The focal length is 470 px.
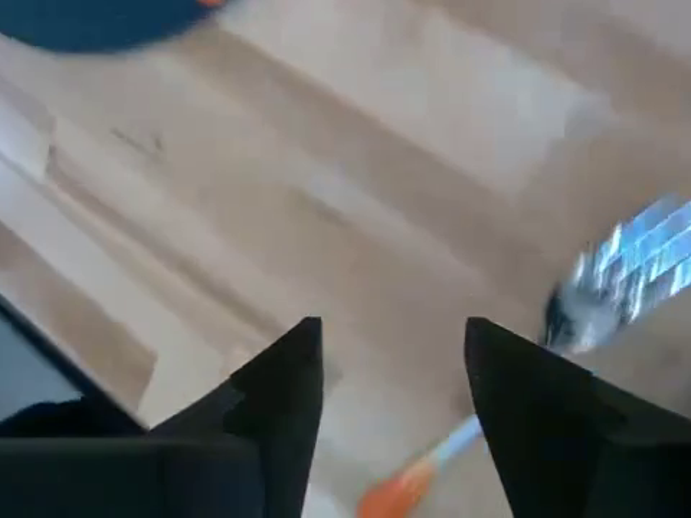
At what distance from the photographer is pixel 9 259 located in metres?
0.309

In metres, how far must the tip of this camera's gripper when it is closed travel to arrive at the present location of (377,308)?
0.096

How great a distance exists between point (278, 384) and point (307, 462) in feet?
0.078

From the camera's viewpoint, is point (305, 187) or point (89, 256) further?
point (89, 256)

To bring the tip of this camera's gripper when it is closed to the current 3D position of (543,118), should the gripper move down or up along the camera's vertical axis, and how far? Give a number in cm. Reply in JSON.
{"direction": "up", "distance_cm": 6.9}

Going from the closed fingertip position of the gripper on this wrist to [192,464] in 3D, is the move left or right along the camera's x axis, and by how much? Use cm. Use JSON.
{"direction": "left", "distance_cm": 2.5}

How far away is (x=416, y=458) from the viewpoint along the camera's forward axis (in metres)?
0.212

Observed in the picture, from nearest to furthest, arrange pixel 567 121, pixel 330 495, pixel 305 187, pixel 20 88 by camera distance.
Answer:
pixel 567 121, pixel 305 187, pixel 330 495, pixel 20 88

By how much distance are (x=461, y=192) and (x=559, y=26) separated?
6.5 cm

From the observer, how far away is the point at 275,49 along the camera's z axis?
20.0 centimetres

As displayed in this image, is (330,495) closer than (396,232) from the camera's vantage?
No

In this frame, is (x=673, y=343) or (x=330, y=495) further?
(x=330, y=495)

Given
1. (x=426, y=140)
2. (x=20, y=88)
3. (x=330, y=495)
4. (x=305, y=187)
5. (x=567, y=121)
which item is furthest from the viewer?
(x=20, y=88)

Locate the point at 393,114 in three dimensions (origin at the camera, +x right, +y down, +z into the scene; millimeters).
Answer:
(19, -58, 185)

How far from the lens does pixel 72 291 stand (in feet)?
0.947

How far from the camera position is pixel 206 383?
10.13 inches

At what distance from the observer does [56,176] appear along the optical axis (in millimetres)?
273

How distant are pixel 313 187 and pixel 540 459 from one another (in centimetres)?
15.5

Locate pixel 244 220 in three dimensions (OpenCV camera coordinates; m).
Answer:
(-0.049, -0.018, 0.225)

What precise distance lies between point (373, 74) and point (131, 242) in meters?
0.162

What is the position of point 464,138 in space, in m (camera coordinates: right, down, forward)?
(0.045, -0.046, 0.176)

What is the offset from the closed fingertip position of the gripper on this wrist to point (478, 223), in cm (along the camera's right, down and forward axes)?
(3.9, -3.3, 7.1)

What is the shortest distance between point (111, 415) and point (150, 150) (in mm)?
173

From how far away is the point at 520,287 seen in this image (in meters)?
0.179

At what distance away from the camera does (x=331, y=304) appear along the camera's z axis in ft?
0.704

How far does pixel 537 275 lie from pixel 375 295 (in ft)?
0.222

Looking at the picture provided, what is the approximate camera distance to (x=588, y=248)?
166 millimetres
